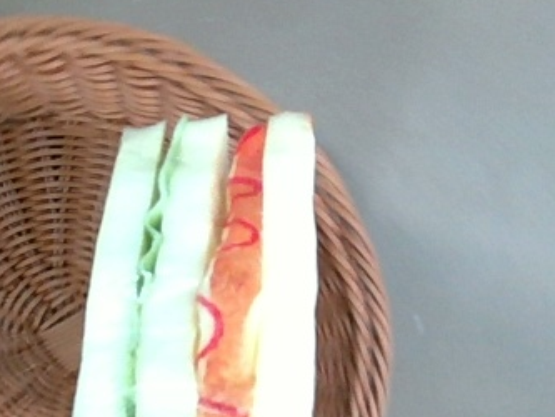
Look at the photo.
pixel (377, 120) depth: 0.328 meters
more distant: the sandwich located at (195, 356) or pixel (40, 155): Pixel (40, 155)
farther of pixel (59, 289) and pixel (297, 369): Pixel (59, 289)
